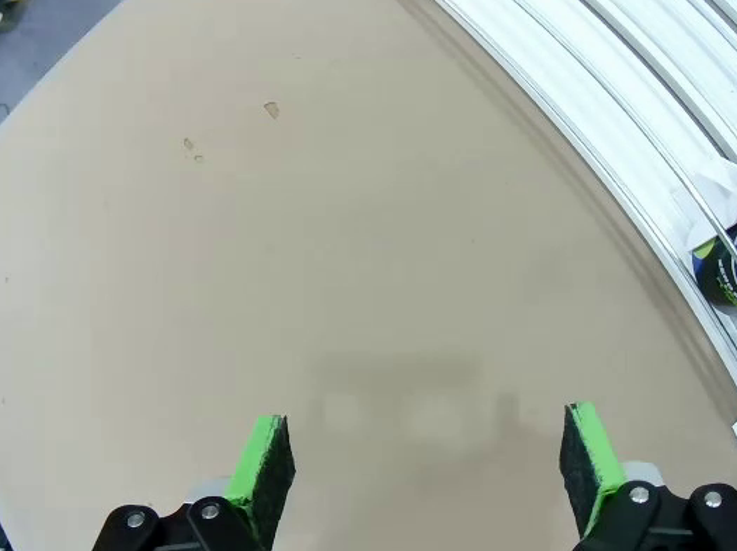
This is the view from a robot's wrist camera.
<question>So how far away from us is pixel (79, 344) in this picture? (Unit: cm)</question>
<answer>29.8 centimetres</answer>
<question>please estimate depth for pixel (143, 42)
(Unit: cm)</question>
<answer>32.0 centimetres</answer>
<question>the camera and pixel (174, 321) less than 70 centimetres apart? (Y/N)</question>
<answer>Y</answer>
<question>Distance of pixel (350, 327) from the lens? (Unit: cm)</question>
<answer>26.0 centimetres</answer>
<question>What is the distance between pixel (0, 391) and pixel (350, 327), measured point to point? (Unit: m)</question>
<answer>0.286 metres</answer>
